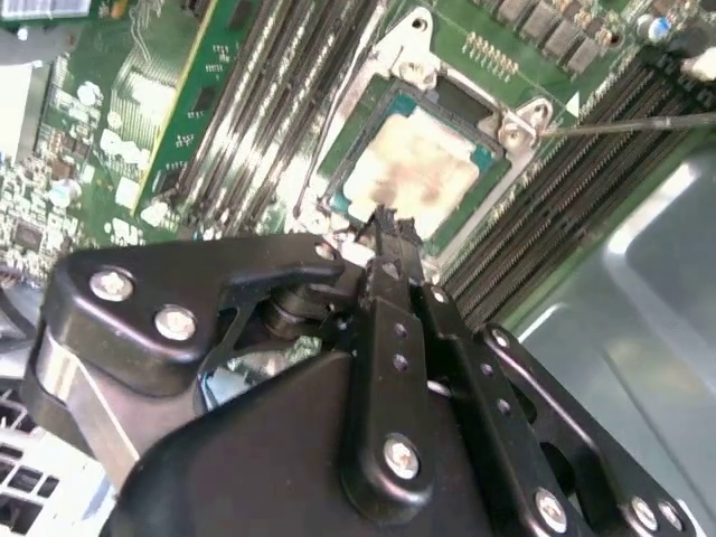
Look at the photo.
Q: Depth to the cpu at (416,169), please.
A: ~17.1 centimeters.
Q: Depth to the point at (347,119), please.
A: ~16.8 centimeters.
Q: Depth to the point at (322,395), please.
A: ~7.4 centimeters.
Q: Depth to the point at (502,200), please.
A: ~18.6 centimeters.
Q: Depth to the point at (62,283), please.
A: ~6.4 centimeters.
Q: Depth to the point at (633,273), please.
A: ~17.8 centimeters.
